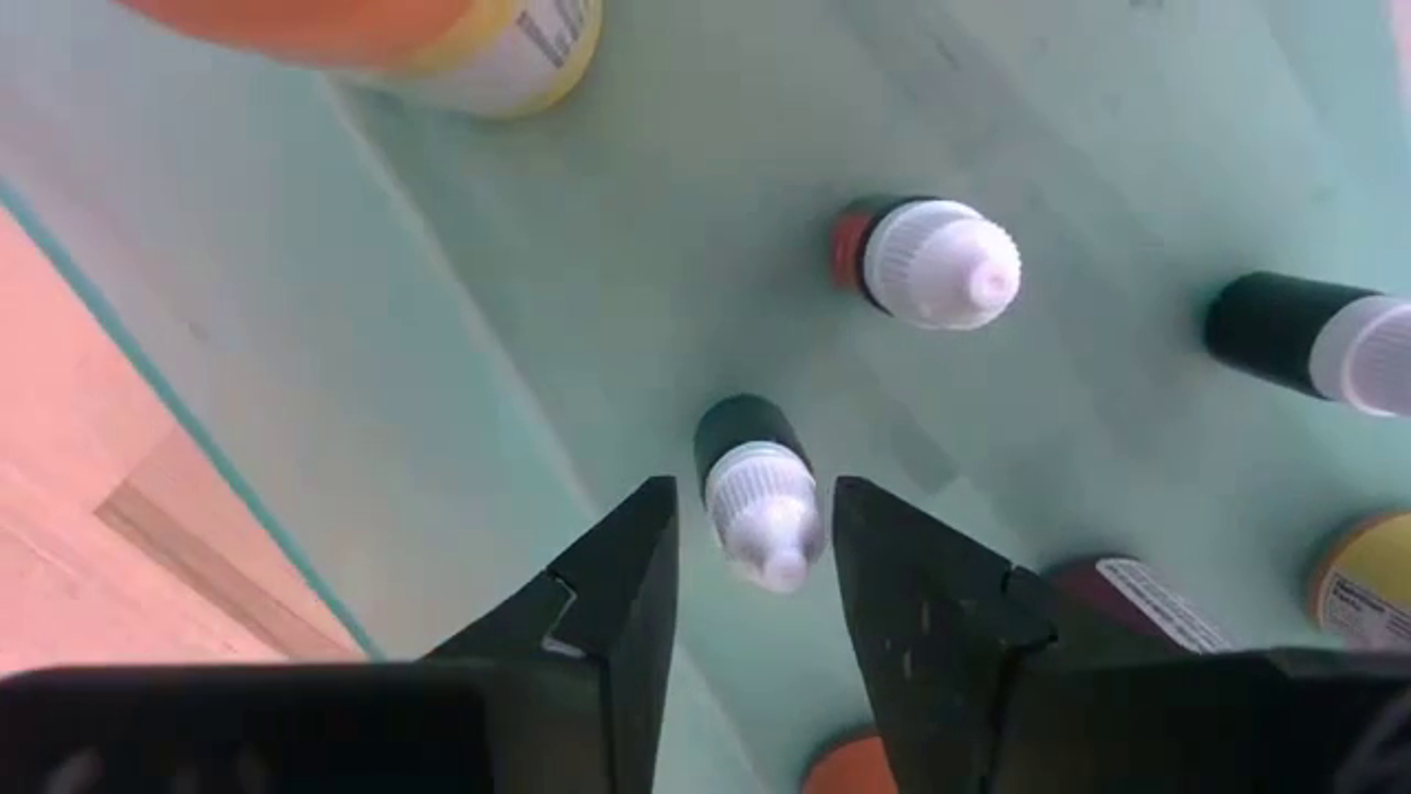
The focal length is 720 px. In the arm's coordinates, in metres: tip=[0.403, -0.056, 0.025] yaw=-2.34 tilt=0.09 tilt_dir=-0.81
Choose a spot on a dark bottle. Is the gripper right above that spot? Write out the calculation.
Dark bottle: at (757, 490)
Spot straight below the gripper: (772, 517)
Gap right in the picture ≈ -0.003 m
Gap up in the picture ≈ 0.006 m
Picture right, in the arm's axes = (cos(yaw), sin(yaw)) = (cos(-2.34), sin(-2.34)) = (-0.696, -0.718)
Picture up, in the arm's axes = (-sin(yaw), cos(yaw)) = (0.718, -0.696)
Move = gap right · picture right + gap up · picture up = -0.003 · (-0.696, -0.718) + 0.006 · (0.718, -0.696) = (0.006, -0.002) m
Goal = tip + move = (0.403, -0.056) + (0.006, -0.002) = (0.409, -0.058) m
Distance to move = √(0.006² + (-0.002)²) = 0.006 m
Lined up (within 0.02 m)? 0.006 < 0.02, so yes
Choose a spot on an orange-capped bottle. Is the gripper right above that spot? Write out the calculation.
Orange-capped bottle: at (442, 45)
Spot straight below the gripper: (772, 517)
Gap right in the picture ≈ -0.034 m
Gap up in the picture ≈ 0.060 m
Picture right, in the arm's axes = (cos(yaw), sin(yaw)) = (cos(-2.34), sin(-2.34)) = (-0.696, -0.718)
Picture up, in the arm's axes = (-sin(yaw), cos(yaw)) = (0.718, -0.696)
Move = gap right · picture right + gap up · picture up = -0.034 · (-0.696, -0.718) + 0.060 · (0.718, -0.696) = (0.067, -0.017) m
Goal = tip + move = (0.403, -0.056) + (0.067, -0.017) = (0.470, -0.073) m
Distance to move = √(0.067² + (-0.017)²) = 0.069 m
Lined up (within 0.02 m)? 0.069 ≥ 0.02, so no
